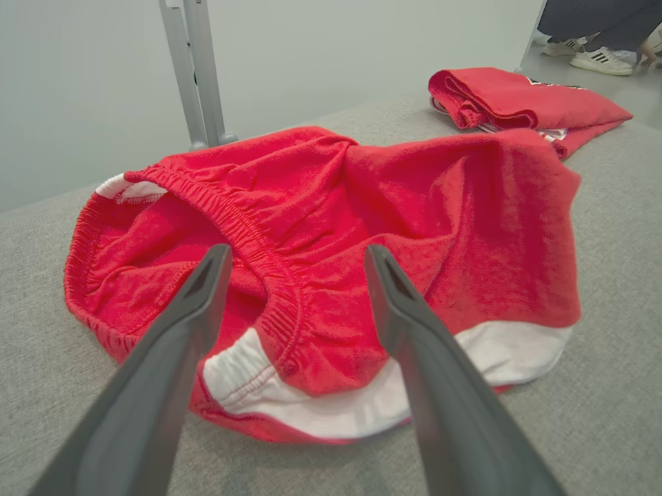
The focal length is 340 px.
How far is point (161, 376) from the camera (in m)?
0.06
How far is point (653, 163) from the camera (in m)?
0.33
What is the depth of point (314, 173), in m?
0.21
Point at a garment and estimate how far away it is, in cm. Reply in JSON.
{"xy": [299, 195], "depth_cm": 20.0}
